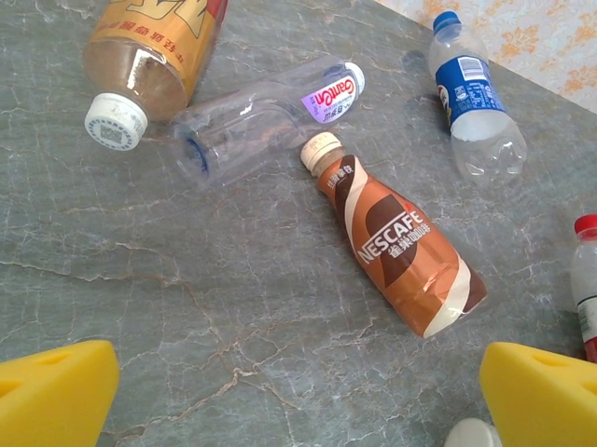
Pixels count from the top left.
Horizontal direction the blue-label bottle seen at (x=471, y=98) must be moved in the image to align with the gripper: left.
To come in line with the gripper, the brown Nescafe bottle seen at (x=396, y=247) has to travel across the image to the left.
the brown Nescafe bottle seen at (x=396, y=247) is the destination; in depth from the camera, the blue-label bottle seen at (x=471, y=98) goes closer
Against the brown tea bottle seen at (x=154, y=56), in depth from the camera, the blue-label bottle seen at (x=471, y=98) is farther.
Horizontally in the image, the brown tea bottle seen at (x=154, y=56) is, relative to the brown Nescafe bottle seen at (x=396, y=247), to the left.
Along the image's vertical axis, the brown Nescafe bottle seen at (x=396, y=247) is displaced from the blue-label bottle seen at (x=471, y=98) in this direction: down.
The vertical direction in the picture that takes the brown Nescafe bottle seen at (x=396, y=247) to the brown tea bottle seen at (x=154, y=56) is up.
